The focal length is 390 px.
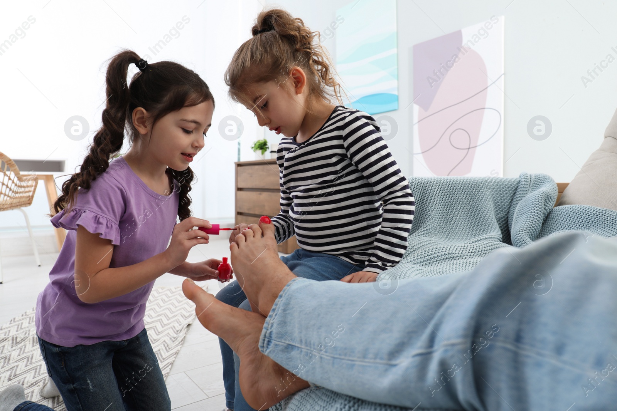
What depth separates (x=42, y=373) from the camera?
1.11m

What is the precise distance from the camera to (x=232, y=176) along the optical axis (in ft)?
12.3

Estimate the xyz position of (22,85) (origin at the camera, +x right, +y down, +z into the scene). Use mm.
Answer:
(-2000, -839, 2760)

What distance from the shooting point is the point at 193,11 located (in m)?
3.43

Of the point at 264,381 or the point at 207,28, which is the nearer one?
the point at 264,381

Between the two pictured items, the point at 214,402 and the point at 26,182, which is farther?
the point at 26,182

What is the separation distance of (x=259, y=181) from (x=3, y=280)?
159 cm

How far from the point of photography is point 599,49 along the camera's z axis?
1645 millimetres

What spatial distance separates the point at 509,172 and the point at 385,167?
1.50 m

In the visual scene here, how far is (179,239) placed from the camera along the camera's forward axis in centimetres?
74

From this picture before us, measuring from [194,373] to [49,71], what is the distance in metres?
2.72

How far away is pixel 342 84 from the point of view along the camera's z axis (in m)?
2.76

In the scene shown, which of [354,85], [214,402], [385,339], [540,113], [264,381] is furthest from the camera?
[354,85]

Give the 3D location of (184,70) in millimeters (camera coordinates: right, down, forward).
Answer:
(-265, -288, 842)

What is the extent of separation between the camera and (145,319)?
1.53 metres

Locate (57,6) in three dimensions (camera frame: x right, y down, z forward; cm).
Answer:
(-180, -143, 284)

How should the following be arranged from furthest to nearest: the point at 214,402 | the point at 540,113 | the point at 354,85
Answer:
the point at 354,85, the point at 540,113, the point at 214,402

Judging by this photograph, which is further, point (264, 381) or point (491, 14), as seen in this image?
point (491, 14)

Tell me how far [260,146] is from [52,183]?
4.79 feet

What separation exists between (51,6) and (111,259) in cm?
296

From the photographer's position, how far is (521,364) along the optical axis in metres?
0.33

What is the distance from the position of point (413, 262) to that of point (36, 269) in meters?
2.40

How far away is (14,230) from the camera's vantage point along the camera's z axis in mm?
2861
